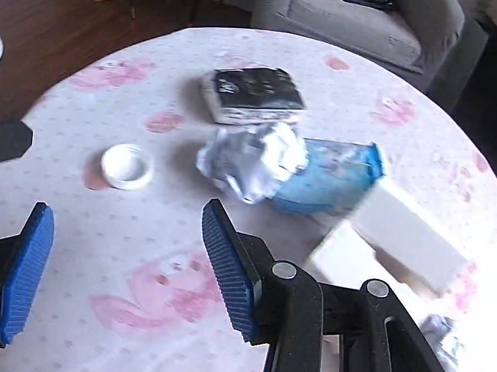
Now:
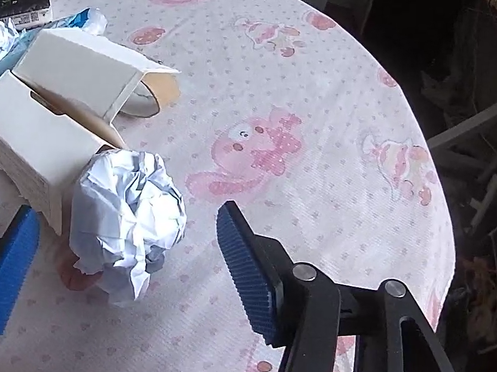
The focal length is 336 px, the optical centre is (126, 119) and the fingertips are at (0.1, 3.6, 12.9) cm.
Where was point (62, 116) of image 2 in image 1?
[404, 283]
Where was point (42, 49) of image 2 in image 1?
[384, 209]
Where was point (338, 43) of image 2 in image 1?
[491, 189]
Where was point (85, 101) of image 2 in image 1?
[426, 277]
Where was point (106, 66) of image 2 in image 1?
[443, 249]
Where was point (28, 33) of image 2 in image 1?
[310, 151]
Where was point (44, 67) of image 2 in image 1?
[388, 232]
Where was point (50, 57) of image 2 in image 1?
[394, 223]
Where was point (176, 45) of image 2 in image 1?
[404, 181]
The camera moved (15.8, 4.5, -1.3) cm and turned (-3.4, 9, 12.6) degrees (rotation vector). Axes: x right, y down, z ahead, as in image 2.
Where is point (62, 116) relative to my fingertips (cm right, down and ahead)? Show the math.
Match in image 1: (404, 283)
Lens distortion: too large to triangulate
Estimated depth ≈ 14.3 cm
Right of the camera = (x − centre x) × depth / focal length = (62 − 126) × 14.3 / 336 = -2.7 cm
Down from the camera = (y − centre y) × depth / focal length = (116 − 119) × 14.3 / 336 = -0.1 cm
From the fingertips = (right, down, depth) − fingertips = (-2.7, -0.1, 14.3) − (0.1, 3.6, 12.9) = (-2.8, -3.7, 1.4) cm
Between the fingers? no
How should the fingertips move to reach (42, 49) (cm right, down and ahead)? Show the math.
Match in image 1: (384, 209)
Lens distortion: too large to triangulate
Estimated depth ≈ 16.4 cm
Right of the camera ≈ -4.3 cm
Down from the camera ≈ -3.6 cm
From the fingertips = (right, down, depth) − fingertips = (-4.3, -3.6, 16.4) − (0.1, 3.6, 12.9) = (-4.4, -7.2, 3.5) cm
Between the fingers? no
